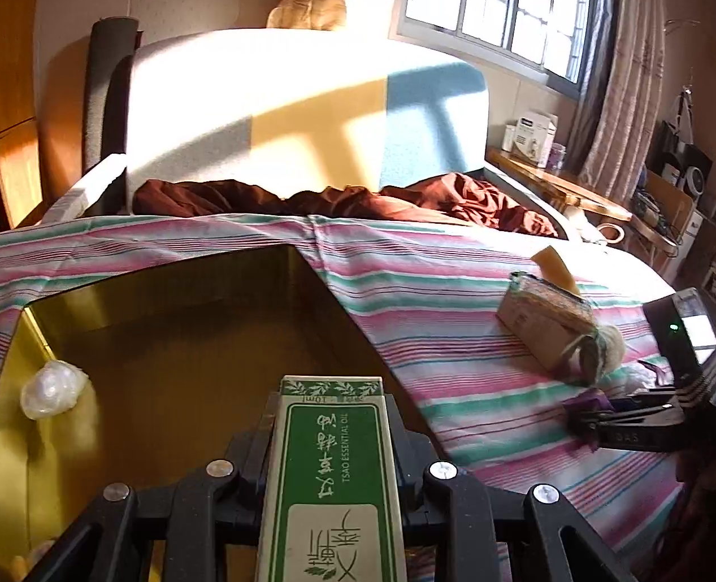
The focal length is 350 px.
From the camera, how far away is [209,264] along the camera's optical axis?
29.3 cm

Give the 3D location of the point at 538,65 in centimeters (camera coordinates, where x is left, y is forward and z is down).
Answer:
(-89.5, 125.5, -110.0)

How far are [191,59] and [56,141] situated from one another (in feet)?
2.213

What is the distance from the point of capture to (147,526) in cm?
5.5

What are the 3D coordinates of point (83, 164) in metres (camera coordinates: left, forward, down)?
(0.850, 0.790, -0.421)

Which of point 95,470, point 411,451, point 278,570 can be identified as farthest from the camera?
point 95,470

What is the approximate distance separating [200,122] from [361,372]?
879mm

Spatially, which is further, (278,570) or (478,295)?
(478,295)

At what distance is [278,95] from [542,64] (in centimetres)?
134.9

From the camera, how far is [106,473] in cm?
16.2

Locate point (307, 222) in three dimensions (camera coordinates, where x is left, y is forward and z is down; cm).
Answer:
(6.9, 47.2, -9.5)

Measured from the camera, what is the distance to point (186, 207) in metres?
0.506

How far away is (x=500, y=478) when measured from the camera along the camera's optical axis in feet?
0.689

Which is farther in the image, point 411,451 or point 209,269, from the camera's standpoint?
point 209,269

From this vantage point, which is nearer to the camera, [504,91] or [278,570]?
[278,570]

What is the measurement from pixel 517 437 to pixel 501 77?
1.516 metres

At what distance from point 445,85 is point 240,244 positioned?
2.955 ft

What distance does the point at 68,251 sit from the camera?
354 mm

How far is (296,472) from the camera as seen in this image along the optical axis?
0.075 meters

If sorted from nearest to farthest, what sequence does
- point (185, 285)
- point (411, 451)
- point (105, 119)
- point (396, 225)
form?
point (411, 451)
point (185, 285)
point (396, 225)
point (105, 119)

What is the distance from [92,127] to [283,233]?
0.885 m

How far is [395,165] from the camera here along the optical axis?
1.004 meters

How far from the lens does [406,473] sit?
78 millimetres
